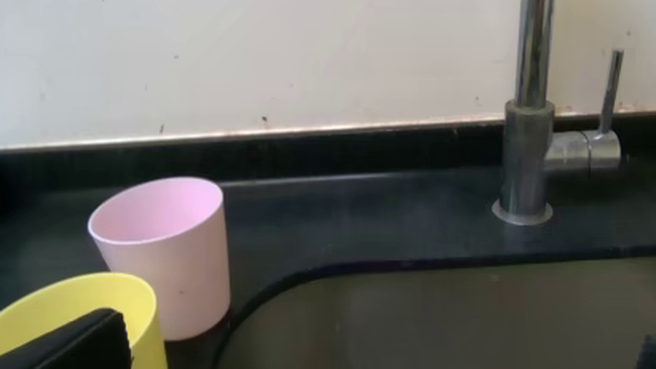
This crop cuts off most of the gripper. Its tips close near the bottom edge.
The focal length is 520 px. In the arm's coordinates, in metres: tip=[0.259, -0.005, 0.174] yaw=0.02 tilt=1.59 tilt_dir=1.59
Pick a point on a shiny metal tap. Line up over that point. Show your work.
Shiny metal tap: at (530, 34)
Where the gripper would land: below the image
Gap right in the image ≈ 0.099 m
Gap up in the image ≈ 0.301 m
Image right, in the arm's axes = (cos(yaw), sin(yaw)) = (cos(0.02), sin(0.02)) = (1.000, 0.020)
Image up, in the arm's axes = (-sin(yaw), cos(yaw)) = (-0.020, 1.000)
Move = gap right × image right + gap up × image up = 0.099 × (1.000, 0.020) + 0.301 × (-0.020, 1.000) = (0.093, 0.303) m
Target = tip + move = (0.259, -0.005) + (0.093, 0.303) = (0.352, 0.298) m
Length of the move = √(0.093² + 0.303²) = 0.317 m
Already lined up (within 0.02 m)? 0.317 ≥ 0.02, so no
